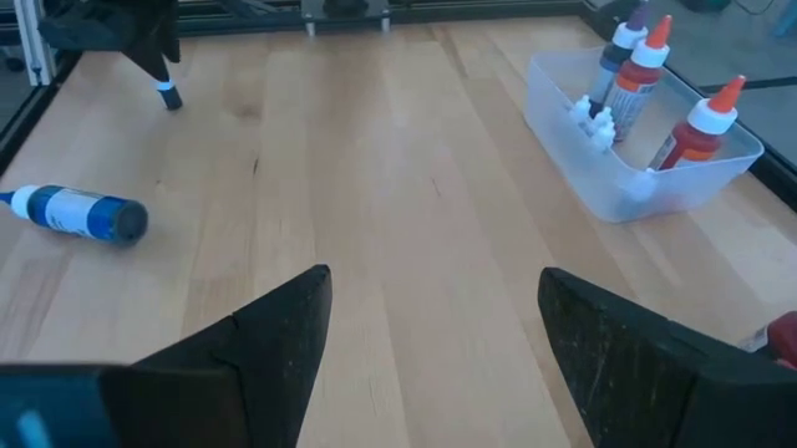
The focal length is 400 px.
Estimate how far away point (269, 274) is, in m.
0.306
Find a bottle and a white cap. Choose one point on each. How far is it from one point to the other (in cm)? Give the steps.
Bottle: at (693, 142), depth ≈ 31.4 cm
White cap: at (712, 122), depth ≈ 30.1 cm
Difference in the image plane ≈ 1.3 cm
Depth difference = 31.4 − 30.1 = 1.3 cm
Straight-line distance = √(difference in the image plane² + depth difference²) = √(1.3² + 1.3²) = 1.8 cm
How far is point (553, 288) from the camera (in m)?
0.098
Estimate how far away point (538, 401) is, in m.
0.251
